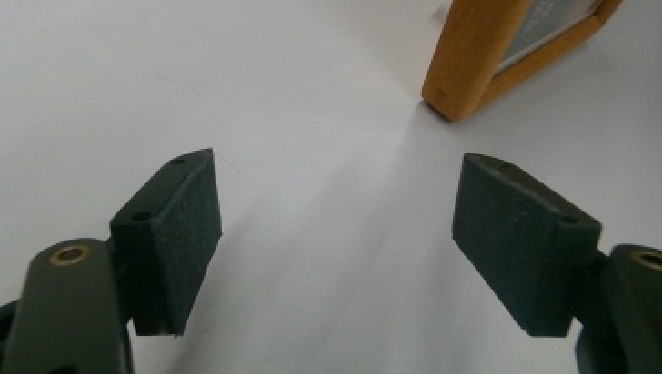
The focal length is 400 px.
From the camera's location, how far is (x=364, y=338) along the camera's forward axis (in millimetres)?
117

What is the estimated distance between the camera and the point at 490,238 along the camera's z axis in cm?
8.4

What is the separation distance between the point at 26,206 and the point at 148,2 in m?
0.10

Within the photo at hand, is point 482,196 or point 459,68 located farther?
point 459,68

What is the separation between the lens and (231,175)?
0.443 ft

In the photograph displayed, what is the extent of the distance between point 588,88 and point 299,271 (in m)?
0.17

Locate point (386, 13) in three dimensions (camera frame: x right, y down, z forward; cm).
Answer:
(2.7, -8.7, 19.9)

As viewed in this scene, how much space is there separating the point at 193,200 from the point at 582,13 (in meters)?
0.21

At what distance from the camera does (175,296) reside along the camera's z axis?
0.07m

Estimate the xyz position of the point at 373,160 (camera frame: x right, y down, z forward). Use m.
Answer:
(0.016, -0.010, 0.151)

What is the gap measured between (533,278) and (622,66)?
20.2cm

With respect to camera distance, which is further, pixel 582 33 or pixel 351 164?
pixel 582 33

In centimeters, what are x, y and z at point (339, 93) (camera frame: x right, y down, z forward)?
(0.3, -3.9, 16.5)

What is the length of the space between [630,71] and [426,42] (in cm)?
11.2

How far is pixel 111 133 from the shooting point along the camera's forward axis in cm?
13.3

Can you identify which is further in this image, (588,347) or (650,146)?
(650,146)

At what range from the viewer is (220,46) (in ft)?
0.54

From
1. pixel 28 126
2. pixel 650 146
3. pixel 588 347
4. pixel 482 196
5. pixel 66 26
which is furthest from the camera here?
pixel 650 146

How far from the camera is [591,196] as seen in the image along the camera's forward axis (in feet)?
0.54

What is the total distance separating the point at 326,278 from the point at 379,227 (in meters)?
0.03

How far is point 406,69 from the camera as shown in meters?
0.18

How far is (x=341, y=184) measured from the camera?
143 millimetres

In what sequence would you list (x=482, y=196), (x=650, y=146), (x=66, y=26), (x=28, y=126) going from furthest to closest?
(x=650, y=146) → (x=66, y=26) → (x=28, y=126) → (x=482, y=196)
